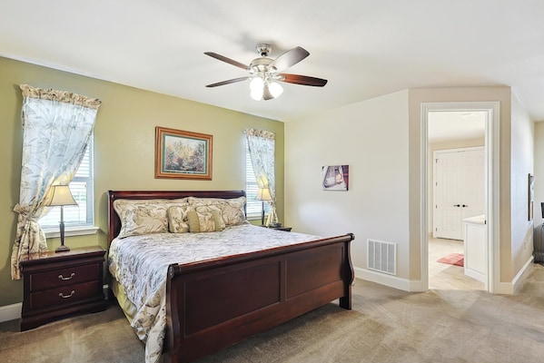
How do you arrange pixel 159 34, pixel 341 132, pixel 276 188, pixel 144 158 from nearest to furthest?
pixel 159 34 → pixel 144 158 → pixel 341 132 → pixel 276 188

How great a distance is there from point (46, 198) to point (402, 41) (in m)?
3.87

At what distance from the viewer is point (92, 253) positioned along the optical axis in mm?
3025

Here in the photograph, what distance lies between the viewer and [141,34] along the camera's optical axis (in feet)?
8.20

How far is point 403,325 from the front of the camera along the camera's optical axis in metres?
2.74

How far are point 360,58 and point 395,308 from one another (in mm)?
2725

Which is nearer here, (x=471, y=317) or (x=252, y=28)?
(x=252, y=28)

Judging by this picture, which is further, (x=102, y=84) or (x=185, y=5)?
(x=102, y=84)

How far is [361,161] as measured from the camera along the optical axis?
171 inches

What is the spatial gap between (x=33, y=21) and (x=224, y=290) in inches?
103

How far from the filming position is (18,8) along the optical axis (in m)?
2.18

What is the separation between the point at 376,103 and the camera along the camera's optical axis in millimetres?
4155

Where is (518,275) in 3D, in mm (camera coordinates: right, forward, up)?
(3442, 3935, -1315)

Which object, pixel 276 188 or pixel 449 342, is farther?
pixel 276 188

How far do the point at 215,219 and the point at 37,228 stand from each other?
1.87 metres

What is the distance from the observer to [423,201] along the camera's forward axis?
3.74m

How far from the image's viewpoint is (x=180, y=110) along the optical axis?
426cm

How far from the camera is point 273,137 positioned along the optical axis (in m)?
5.43

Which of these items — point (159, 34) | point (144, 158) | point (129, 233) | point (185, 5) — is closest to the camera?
point (185, 5)

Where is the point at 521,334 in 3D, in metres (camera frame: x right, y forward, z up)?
(2.28, 2.57, -1.40)

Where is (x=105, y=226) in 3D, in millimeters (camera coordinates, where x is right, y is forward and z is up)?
(-2054, 3563, -557)

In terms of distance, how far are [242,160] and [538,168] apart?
570 centimetres

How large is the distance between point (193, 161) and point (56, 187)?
178 cm
